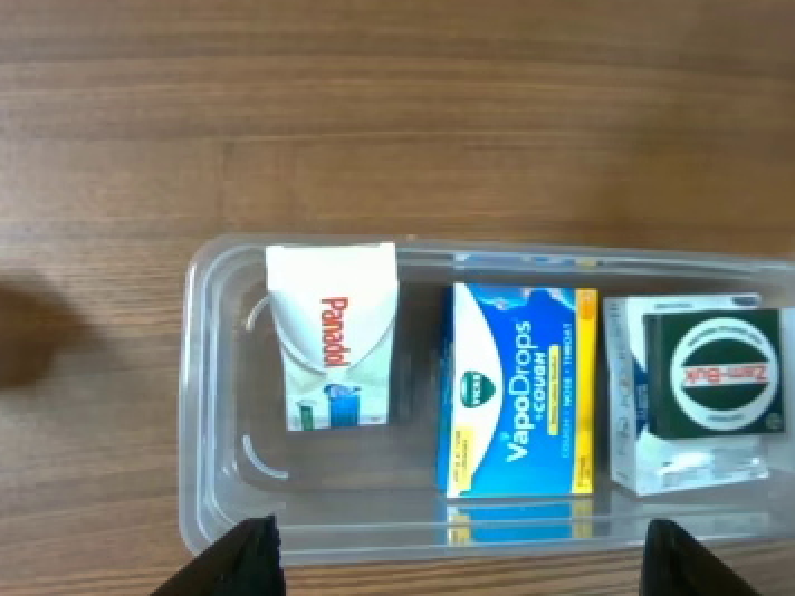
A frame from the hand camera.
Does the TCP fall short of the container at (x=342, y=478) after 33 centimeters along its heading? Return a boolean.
false

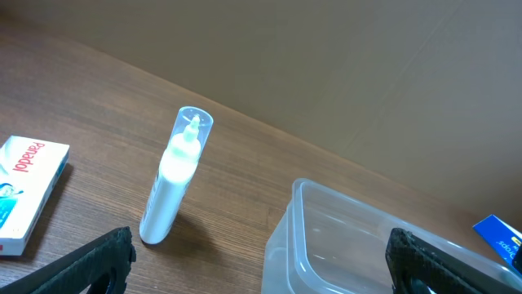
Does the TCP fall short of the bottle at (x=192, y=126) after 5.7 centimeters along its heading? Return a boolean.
true

